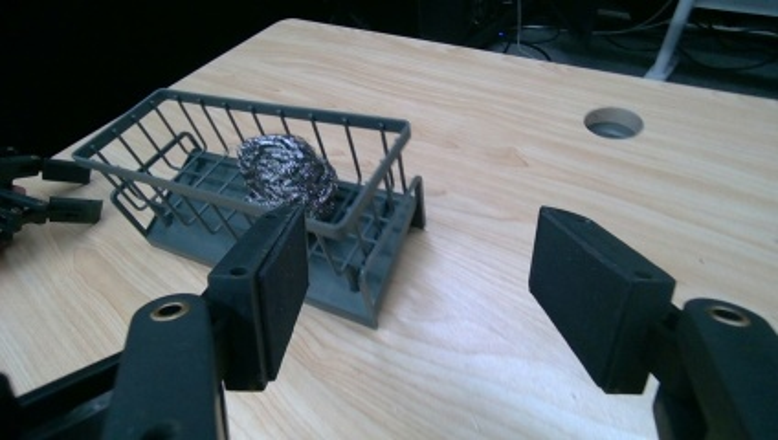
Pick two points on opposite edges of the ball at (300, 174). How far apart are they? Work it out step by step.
Physical size ~ 6.4 cm
Edges: (237, 160), (337, 183)
Size in the image = sqrt((337 - 237)**2 + (183 - 160)**2) = 103 px
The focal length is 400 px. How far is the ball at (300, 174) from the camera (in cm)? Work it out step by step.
Distance from the camera = focal length * physical size / size in the image = 400 * 6.4 / 103 = 24.9 cm
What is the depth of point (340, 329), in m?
0.273
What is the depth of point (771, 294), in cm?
24.5
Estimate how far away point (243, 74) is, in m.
0.554
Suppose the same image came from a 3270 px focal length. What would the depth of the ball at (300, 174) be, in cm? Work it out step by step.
Distance from the camera = focal length * physical size / size in the image = 3270 * 6.4 / 103 = 203.2 cm
